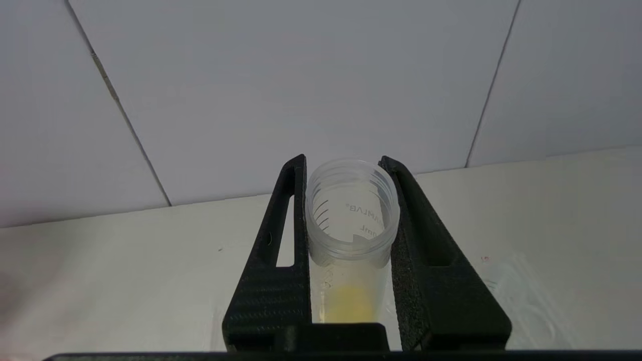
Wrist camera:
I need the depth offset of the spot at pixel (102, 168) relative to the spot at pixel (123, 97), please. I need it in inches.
2.0
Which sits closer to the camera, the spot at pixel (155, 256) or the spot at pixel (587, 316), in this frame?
spot at pixel (587, 316)
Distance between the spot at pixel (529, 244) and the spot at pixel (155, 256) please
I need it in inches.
16.3
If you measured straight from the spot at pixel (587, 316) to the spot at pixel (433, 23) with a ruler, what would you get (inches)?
12.1
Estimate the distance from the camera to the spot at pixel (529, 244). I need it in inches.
13.8
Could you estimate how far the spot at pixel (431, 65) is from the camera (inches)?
13.4
